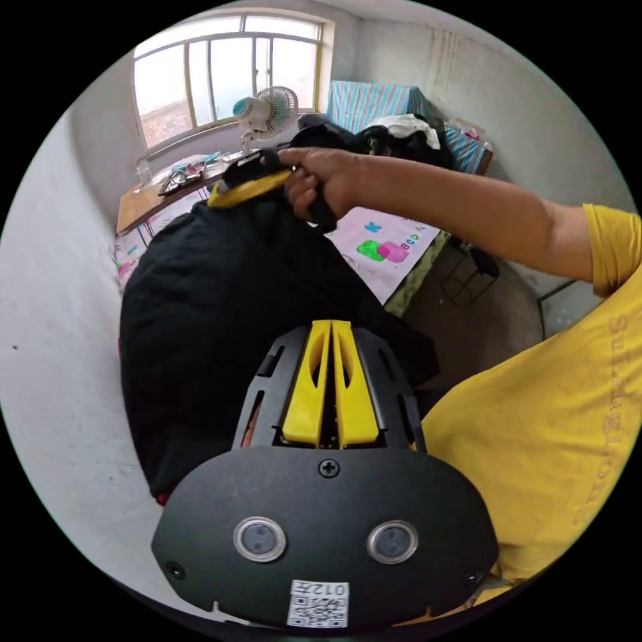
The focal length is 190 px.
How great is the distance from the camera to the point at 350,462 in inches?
1.91

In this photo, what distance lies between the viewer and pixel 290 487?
4.2cm

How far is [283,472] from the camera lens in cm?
4.5

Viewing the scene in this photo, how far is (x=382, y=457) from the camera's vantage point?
0.05 meters

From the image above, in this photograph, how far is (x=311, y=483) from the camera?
43mm

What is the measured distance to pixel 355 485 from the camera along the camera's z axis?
1.67 inches

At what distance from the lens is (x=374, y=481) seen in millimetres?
43

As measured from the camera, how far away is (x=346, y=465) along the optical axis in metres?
0.05
